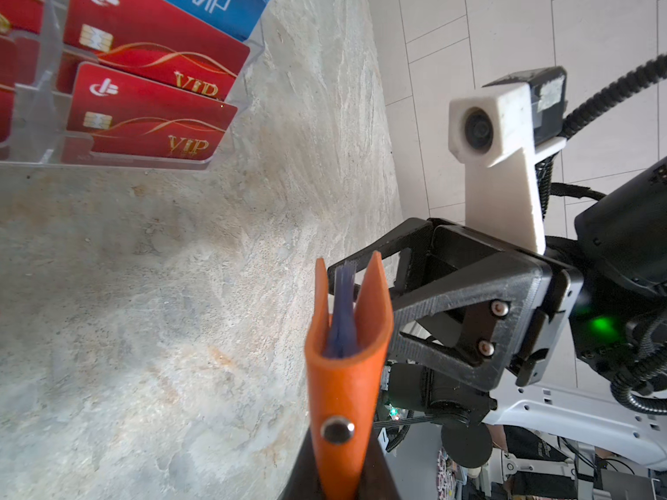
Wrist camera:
How wide is the red credit card near [140, 116] from the gripper's point of view? Use a full sentence.
Side to side, the width of the red credit card near [140, 116] is about 1.7 inches.

What distance is the red credit card near [140, 116] from the camera at? Use a full sentence.
In this image, the depth of the red credit card near [140, 116] is roughly 6.2 inches.

